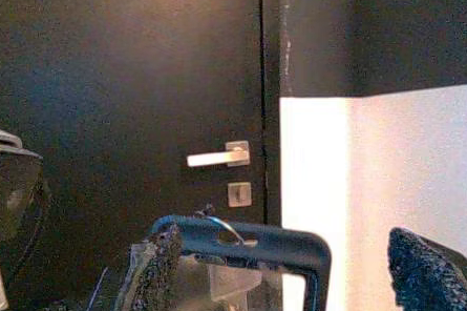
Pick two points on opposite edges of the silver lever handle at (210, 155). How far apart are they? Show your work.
Real span ~ 13.2 cm
Edge pixels: (186, 158), (249, 152)
Span in the image = sqrt((249 - 186)**2 + (158 - 152)**2) = 63 px
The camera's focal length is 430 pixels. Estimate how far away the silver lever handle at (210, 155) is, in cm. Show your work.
Distance = focal length * real span / span in the image = 430 * 13.2 / 63 = 90.1 cm
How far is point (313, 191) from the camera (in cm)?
96.4
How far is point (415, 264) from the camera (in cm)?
9.6
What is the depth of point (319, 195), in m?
0.969
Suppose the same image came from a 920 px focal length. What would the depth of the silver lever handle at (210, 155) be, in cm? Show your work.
Distance = focal length * real span / span in the image = 920 * 13.2 / 63 = 192.8 cm
